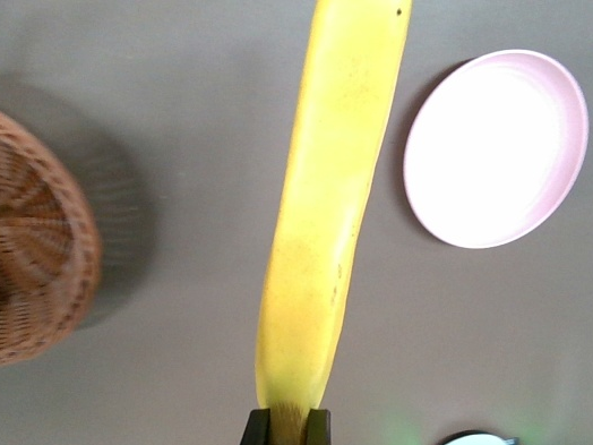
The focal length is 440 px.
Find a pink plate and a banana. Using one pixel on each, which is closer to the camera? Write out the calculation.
Pink plate: at (498, 142), depth ~ 44.9 cm
Banana: at (357, 40), depth ~ 13.9 cm
Comparison: 13.9 < 44.9
Closer: banana
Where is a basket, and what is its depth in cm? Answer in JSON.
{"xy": [27, 246], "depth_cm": 39.5}
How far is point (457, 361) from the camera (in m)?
0.580
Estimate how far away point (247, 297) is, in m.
0.488
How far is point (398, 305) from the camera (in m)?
0.526
